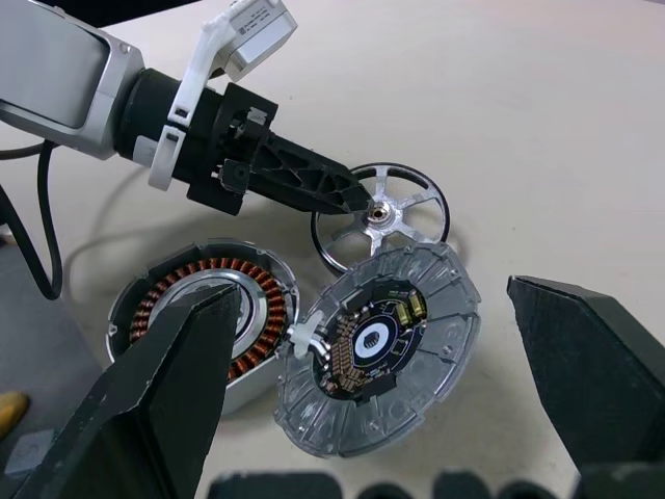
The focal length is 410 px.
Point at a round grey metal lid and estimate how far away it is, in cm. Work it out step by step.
Position in the image: (326, 425)
Edges: (295, 444), (458, 261)
Size in pixels = sqrt((458 - 295)^2 + (444 - 261)^2) = 245 px
True size: about 8.6 cm
Depth = focal length * true size / size in pixels = 410 * 8.6 / 245 = 14.4 cm
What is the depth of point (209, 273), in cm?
22.1
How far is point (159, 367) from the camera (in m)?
0.064
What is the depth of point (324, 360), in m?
0.167
